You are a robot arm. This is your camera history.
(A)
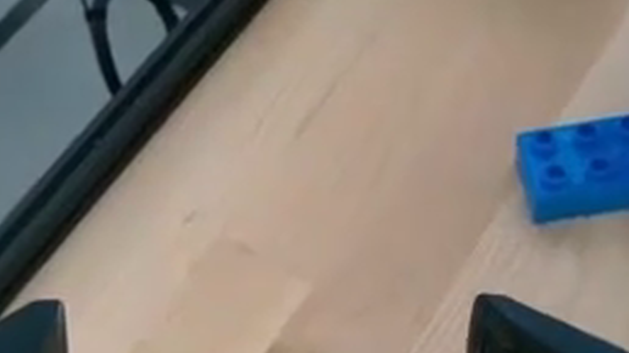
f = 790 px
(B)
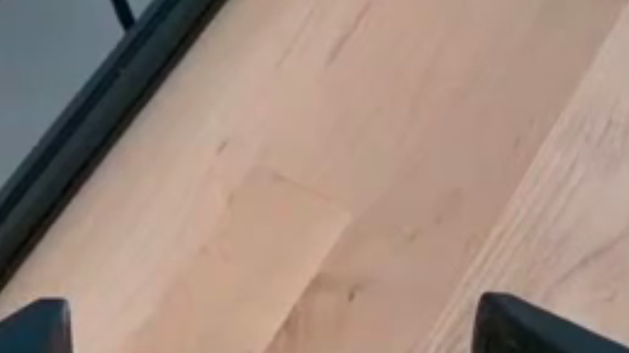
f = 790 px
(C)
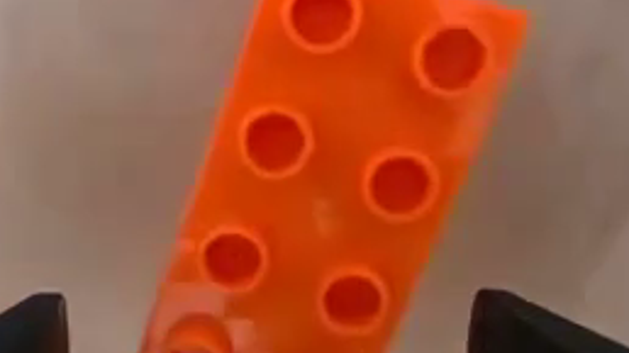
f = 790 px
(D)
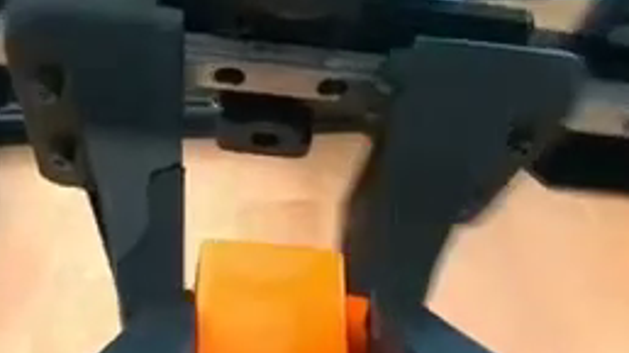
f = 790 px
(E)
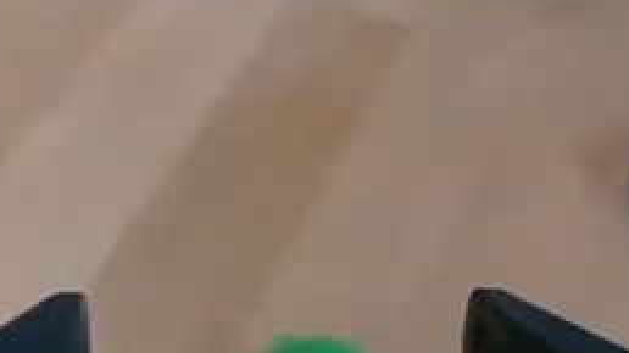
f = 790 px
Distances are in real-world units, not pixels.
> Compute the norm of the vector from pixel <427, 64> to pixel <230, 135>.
Roughly 9.0 cm
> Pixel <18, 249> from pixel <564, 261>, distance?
Roughly 18.5 cm
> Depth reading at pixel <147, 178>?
Roughly 25.6 cm
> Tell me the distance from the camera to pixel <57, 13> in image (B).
Roughly 159.6 cm
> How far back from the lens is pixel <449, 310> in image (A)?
Roughly 30.9 cm
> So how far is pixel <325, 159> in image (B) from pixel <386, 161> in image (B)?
Roughly 2.4 cm
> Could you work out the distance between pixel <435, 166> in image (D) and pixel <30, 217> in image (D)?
Roughly 35.9 cm
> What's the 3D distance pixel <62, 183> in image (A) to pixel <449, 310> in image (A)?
Roughly 17.6 cm
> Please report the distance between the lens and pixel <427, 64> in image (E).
Roughly 31.9 cm
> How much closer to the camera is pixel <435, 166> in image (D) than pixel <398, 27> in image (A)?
25.9 cm
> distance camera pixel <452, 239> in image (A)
Roughly 32.6 cm
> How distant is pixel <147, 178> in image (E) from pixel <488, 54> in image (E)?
Roughly 15.3 cm
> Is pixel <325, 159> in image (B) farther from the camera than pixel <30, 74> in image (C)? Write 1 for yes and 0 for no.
1
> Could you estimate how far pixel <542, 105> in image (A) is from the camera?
Roughly 35.6 cm
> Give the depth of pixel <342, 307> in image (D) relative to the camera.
Roughly 10.2 cm
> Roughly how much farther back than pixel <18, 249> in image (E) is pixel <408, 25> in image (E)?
Roughly 9.7 cm
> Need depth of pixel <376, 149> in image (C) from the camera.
Roughly 9.5 cm
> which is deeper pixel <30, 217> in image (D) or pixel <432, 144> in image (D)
Pixel <30, 217> in image (D)
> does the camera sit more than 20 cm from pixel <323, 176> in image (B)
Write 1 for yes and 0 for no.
1
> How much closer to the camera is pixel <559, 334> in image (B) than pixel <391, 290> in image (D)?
3.5 cm
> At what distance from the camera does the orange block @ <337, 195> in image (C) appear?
Roughly 9.6 cm
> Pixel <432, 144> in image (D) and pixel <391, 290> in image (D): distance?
Roughly 2.5 cm
